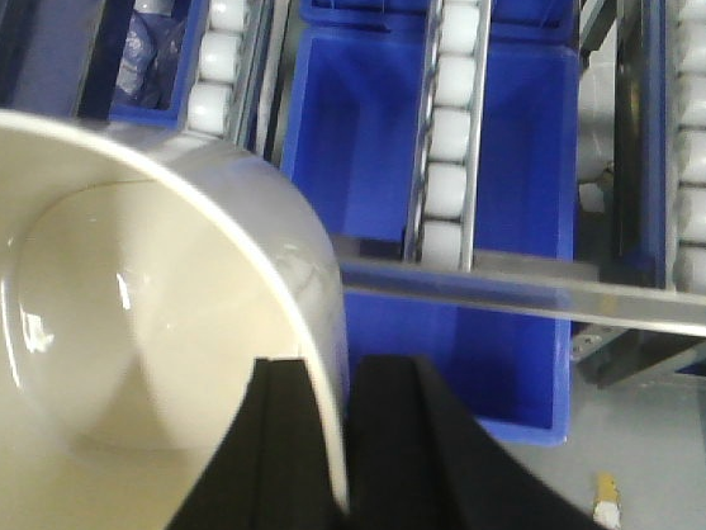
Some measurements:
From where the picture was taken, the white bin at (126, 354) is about seventeen centimetres away.
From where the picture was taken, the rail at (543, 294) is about thirty-four centimetres away.
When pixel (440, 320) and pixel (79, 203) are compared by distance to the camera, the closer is pixel (79, 203).
